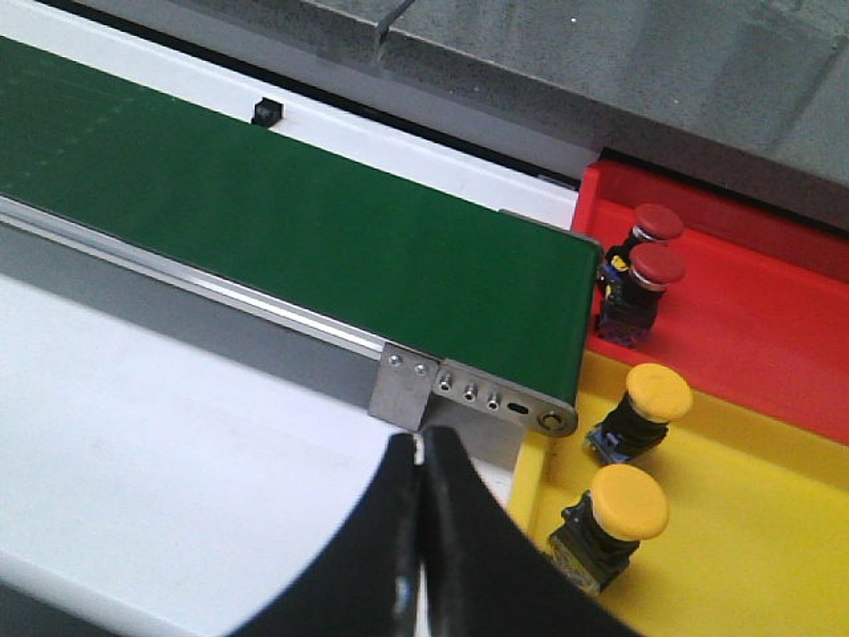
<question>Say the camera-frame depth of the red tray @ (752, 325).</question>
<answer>53.5 centimetres</answer>
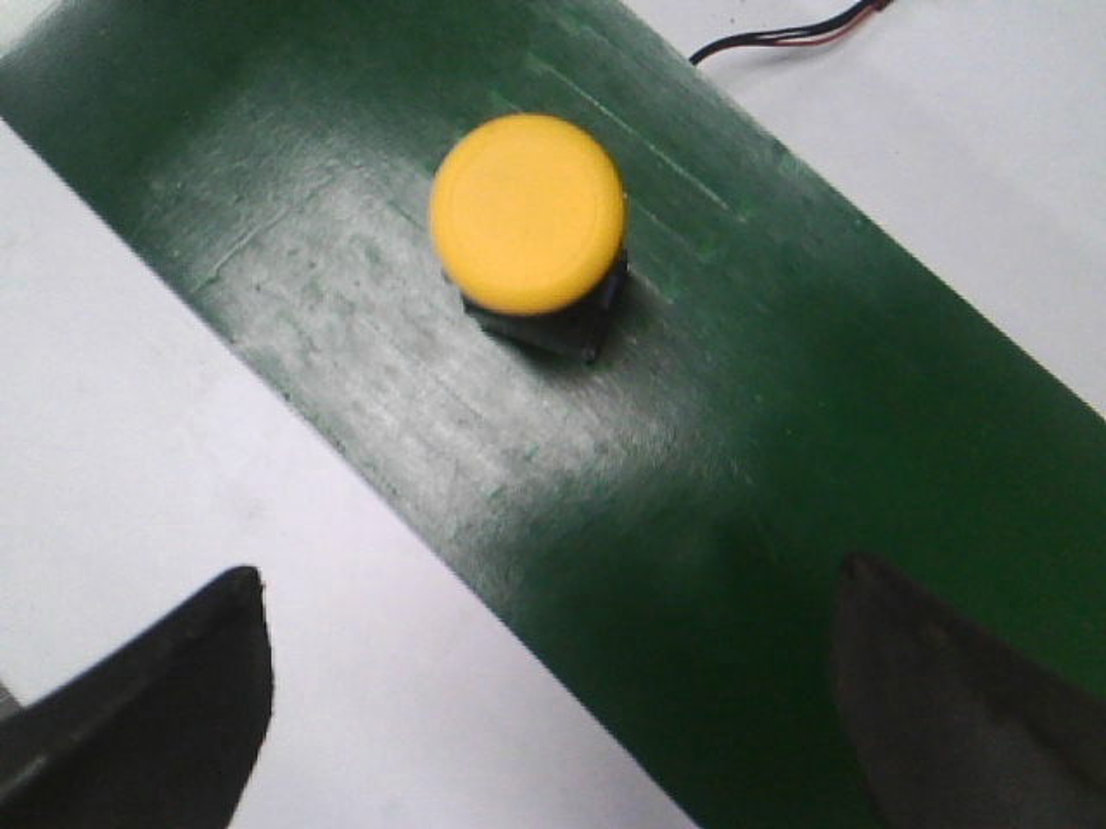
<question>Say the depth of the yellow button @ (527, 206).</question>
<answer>15.9 centimetres</answer>
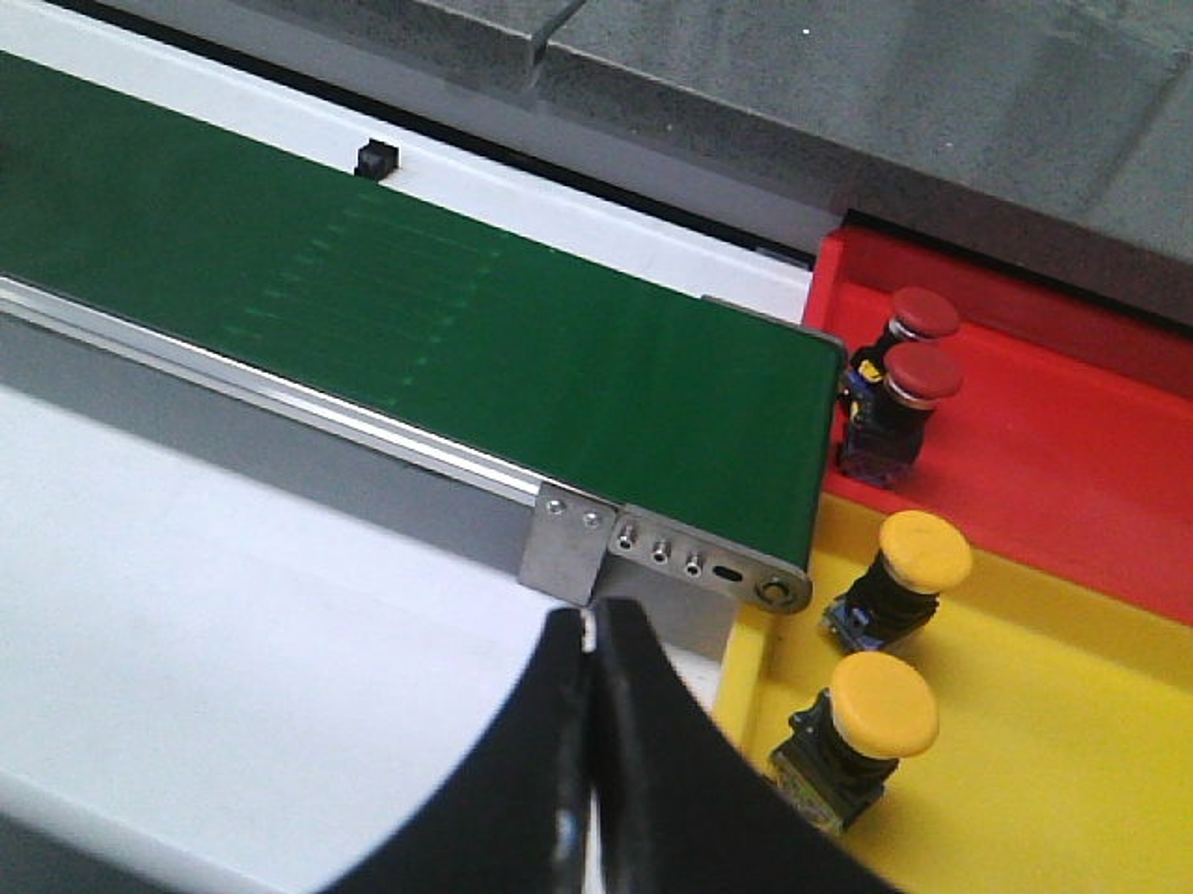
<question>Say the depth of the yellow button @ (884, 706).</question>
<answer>31.0 centimetres</answer>
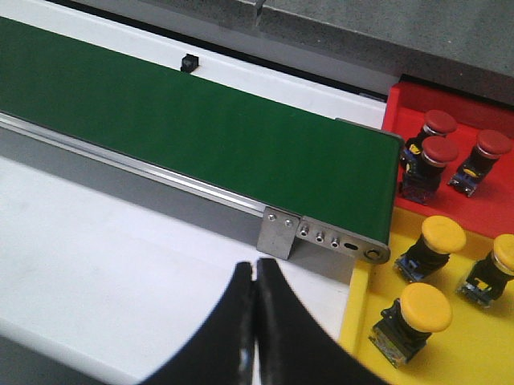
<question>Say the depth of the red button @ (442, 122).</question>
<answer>44.7 centimetres</answer>
